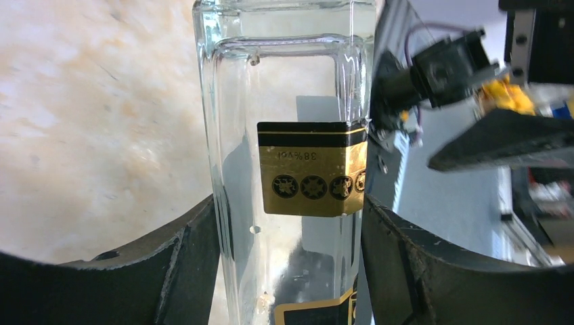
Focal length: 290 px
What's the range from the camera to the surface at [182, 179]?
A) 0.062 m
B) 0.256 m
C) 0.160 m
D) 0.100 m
B)
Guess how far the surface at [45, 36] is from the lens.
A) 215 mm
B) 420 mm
A)
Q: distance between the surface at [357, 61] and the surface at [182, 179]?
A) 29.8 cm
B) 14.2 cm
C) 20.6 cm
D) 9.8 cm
C)
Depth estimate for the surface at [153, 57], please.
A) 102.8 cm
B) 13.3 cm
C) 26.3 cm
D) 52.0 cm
C)
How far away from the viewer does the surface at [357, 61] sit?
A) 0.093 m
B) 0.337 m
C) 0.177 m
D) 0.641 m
A)
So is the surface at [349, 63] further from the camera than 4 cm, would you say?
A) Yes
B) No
A)
